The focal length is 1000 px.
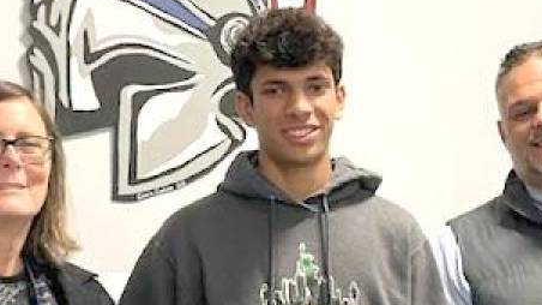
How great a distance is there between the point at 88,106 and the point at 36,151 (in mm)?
657

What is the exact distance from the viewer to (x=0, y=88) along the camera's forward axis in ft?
5.72

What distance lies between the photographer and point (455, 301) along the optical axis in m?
2.09

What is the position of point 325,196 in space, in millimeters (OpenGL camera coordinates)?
(108, -86, -1974)

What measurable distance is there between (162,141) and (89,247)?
0.31 metres

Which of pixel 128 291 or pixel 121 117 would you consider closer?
pixel 128 291

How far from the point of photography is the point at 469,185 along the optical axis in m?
2.80

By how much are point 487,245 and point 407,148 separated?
658mm

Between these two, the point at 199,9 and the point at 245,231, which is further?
the point at 199,9

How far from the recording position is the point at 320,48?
190cm

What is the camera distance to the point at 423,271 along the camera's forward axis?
6.44ft

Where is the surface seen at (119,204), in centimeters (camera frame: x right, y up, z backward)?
(-37, -13, -240)

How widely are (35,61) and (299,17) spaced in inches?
28.1

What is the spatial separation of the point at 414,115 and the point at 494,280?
30.9 inches

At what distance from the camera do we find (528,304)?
201cm

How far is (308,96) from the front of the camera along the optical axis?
1881mm

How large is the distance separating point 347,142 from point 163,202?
0.54m

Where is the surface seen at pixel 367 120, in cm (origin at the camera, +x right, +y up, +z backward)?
(26, 9, -270)

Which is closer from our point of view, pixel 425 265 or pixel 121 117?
pixel 425 265

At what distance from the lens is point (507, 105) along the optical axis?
7.12 ft

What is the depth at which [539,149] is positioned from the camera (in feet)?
6.93
